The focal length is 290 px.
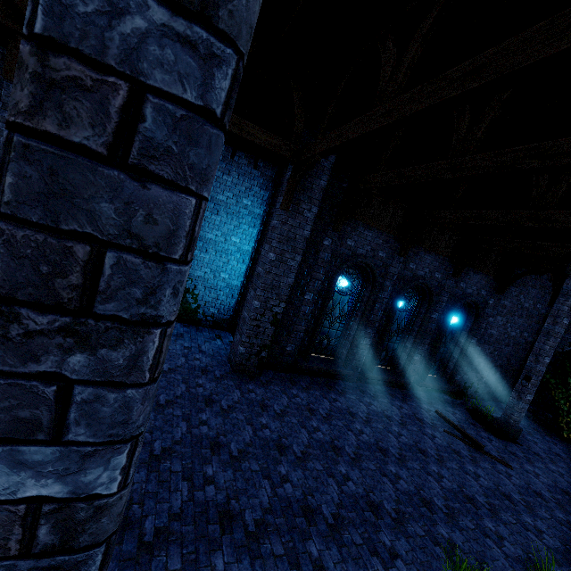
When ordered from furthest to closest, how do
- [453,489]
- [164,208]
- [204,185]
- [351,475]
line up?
[453,489] > [351,475] > [204,185] > [164,208]

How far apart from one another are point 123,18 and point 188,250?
56cm

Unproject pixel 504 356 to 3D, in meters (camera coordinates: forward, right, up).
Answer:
(14.48, 11.11, -3.60)

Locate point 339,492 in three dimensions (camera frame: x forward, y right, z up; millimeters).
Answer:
(5734, 1084, -4166)

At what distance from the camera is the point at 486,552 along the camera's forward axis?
5484mm

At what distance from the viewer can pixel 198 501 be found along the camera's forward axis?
4.61 meters

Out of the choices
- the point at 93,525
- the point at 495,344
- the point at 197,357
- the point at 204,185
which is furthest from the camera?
the point at 495,344

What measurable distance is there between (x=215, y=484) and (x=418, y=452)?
236 inches

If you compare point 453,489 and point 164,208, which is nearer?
point 164,208

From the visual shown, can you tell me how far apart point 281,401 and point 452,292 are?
8768 millimetres

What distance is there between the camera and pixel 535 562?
5.64m

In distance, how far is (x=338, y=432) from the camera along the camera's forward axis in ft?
25.5

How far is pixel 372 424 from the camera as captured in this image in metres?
8.78

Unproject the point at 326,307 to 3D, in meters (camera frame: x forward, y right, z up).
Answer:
(9.91, 1.41, -0.76)

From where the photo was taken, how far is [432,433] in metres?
9.48

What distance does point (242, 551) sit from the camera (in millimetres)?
4102

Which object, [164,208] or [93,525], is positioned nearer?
[164,208]

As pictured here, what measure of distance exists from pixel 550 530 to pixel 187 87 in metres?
10.8

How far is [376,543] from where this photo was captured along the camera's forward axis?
4914 mm

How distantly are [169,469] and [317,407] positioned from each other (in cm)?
478

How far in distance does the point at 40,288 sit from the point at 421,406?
1315 cm

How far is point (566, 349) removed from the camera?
13.8 metres

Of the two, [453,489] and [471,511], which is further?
[453,489]
